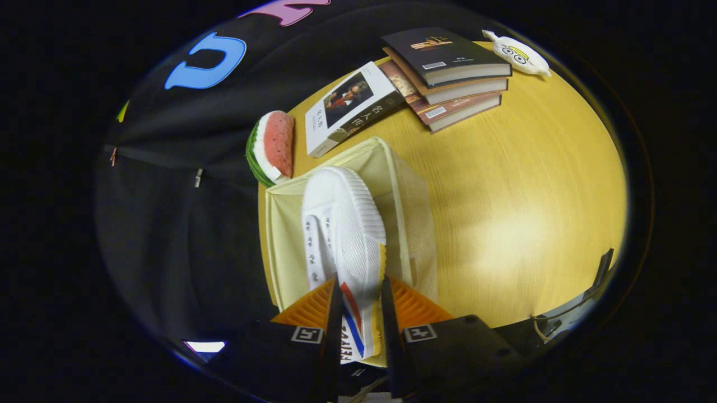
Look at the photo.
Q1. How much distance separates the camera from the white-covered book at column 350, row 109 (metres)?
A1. Around 0.321 metres.

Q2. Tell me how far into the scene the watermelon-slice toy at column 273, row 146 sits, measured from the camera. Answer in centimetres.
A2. Somewhere near 43.2 centimetres.

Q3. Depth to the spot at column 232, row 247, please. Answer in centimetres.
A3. 80.7 centimetres from the camera.

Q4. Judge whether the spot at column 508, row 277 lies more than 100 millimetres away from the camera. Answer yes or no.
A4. yes

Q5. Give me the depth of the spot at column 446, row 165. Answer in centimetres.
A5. The spot at column 446, row 165 sits about 28.1 centimetres away.

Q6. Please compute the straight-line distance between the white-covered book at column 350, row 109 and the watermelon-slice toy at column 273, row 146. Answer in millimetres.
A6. Around 249 millimetres.

